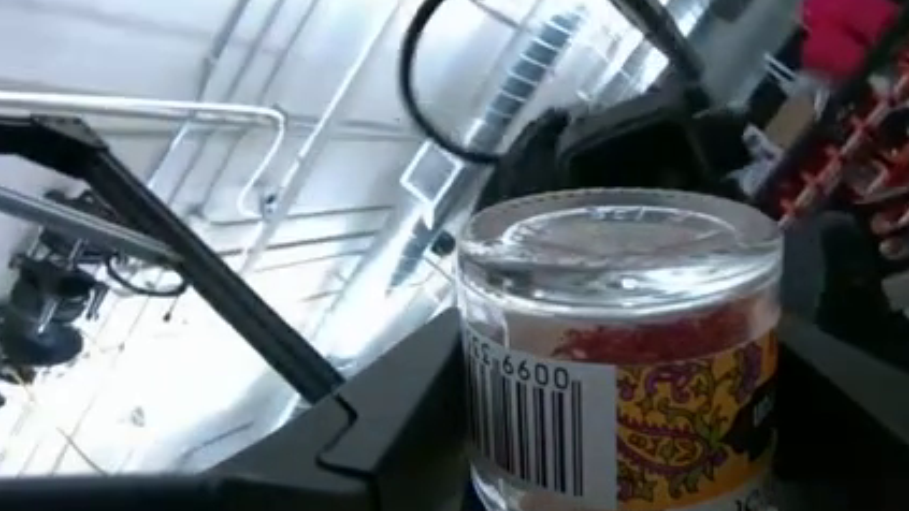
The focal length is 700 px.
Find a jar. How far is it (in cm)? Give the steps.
Position in the image: (624, 387)
Edges: (467, 393), (774, 393)
Span in the image = 774 - 467 = 307 px
Physical span ≈ 3.7 cm
Depth = focal length * physical span / span in the image = 700 * 3.7 / 307 = 8.4 cm
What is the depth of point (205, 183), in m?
3.104
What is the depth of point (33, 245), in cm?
255.1
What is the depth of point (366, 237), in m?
4.445
